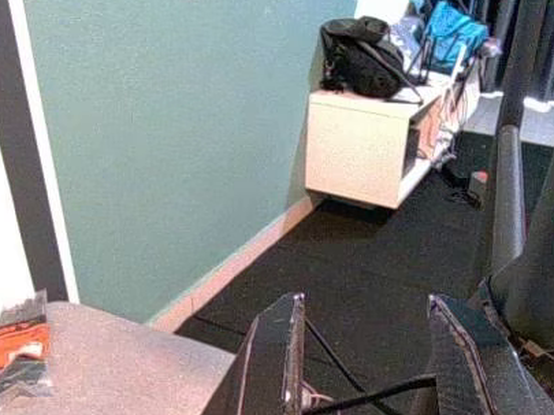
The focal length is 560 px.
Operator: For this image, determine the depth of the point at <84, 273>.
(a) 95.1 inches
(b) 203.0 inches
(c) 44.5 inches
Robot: (c)
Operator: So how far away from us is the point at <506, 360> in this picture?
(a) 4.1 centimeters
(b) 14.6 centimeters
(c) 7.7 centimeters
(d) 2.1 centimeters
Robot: (c)
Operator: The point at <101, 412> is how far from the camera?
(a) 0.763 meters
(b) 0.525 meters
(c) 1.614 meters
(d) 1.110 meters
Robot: (a)
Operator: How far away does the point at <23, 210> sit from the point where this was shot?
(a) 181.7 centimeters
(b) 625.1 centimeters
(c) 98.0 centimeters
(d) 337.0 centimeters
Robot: (c)
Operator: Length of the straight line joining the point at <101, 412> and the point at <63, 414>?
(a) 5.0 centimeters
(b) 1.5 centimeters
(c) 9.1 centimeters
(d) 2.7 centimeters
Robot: (a)
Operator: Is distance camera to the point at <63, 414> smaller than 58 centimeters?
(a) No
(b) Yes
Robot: (a)
